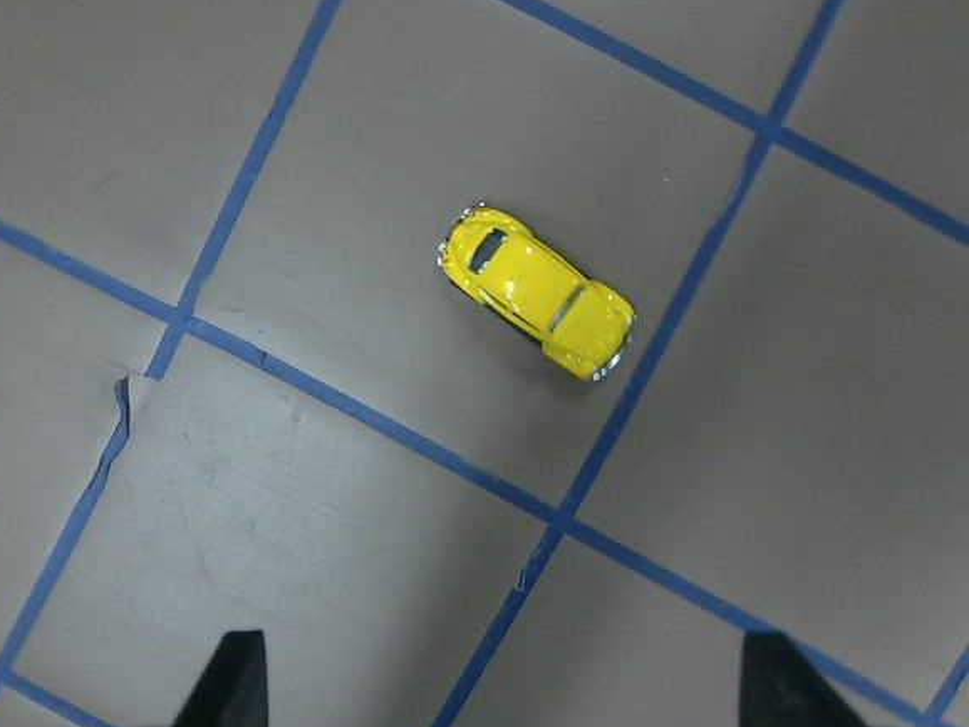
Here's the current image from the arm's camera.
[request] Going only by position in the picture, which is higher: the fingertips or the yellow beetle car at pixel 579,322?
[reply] The yellow beetle car at pixel 579,322
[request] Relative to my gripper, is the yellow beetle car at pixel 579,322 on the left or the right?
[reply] Right
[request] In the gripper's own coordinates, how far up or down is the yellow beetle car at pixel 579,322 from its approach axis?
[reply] 5.7 cm up
